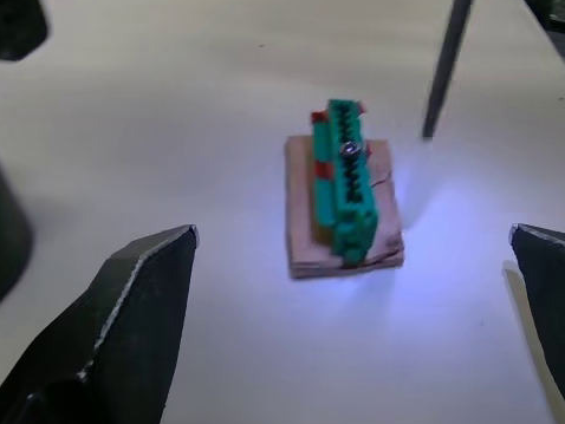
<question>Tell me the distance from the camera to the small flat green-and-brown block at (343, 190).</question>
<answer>10.3 centimetres.</answer>
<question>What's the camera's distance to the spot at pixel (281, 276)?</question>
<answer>10.5 centimetres.</answer>
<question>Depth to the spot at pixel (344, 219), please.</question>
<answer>10.0 centimetres.</answer>
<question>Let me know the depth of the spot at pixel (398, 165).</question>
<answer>12.9 centimetres.</answer>
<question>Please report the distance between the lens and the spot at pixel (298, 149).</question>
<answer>12.8 centimetres.</answer>
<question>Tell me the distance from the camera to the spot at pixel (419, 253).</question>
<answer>10.8 centimetres.</answer>
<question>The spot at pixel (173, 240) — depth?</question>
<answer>8.8 centimetres.</answer>
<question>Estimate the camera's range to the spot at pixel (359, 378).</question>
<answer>8.8 centimetres.</answer>
